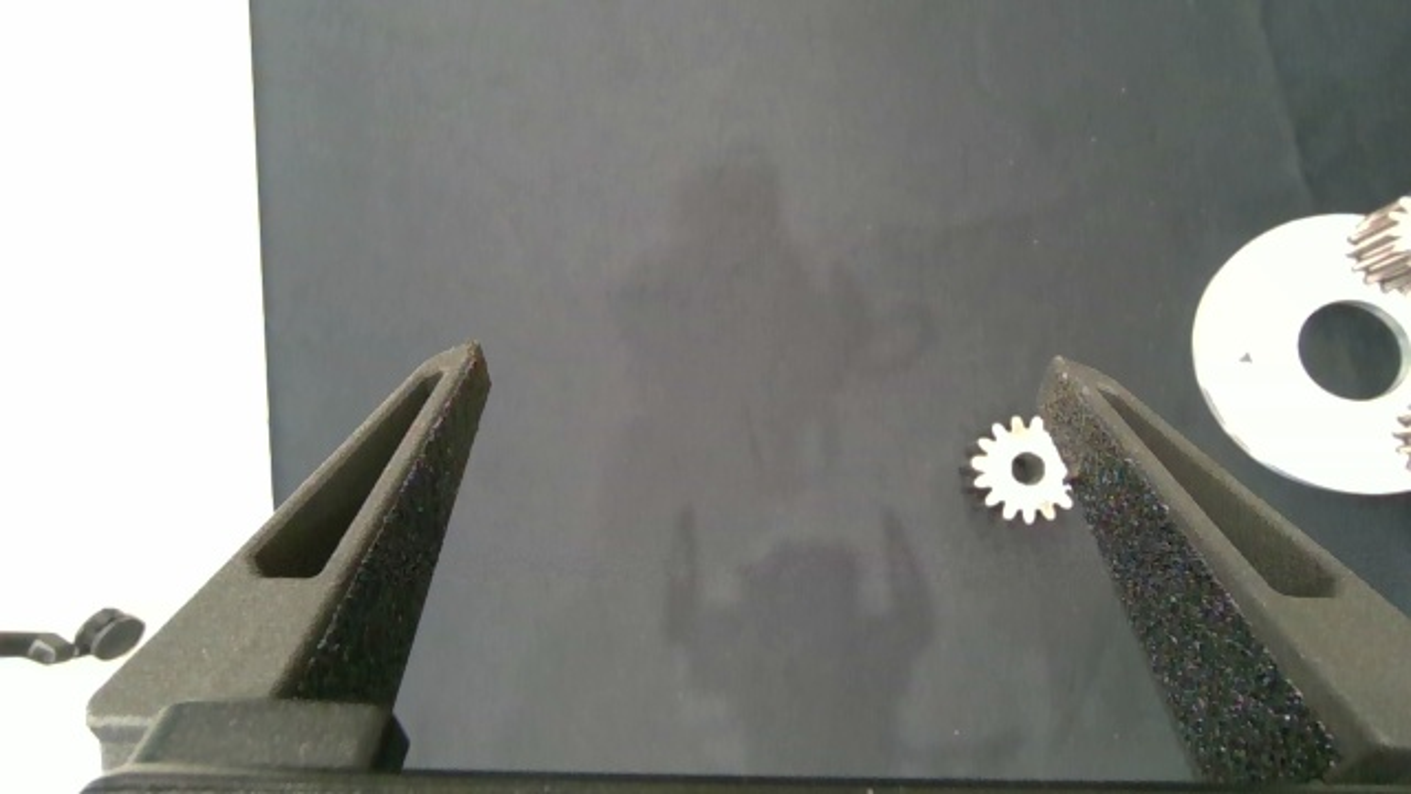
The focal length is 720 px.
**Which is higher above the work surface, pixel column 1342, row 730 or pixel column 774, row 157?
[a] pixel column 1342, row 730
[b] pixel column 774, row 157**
a

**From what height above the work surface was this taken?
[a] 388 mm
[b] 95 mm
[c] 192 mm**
a

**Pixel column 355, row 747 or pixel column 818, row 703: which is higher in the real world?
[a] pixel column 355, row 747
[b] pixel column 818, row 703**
a

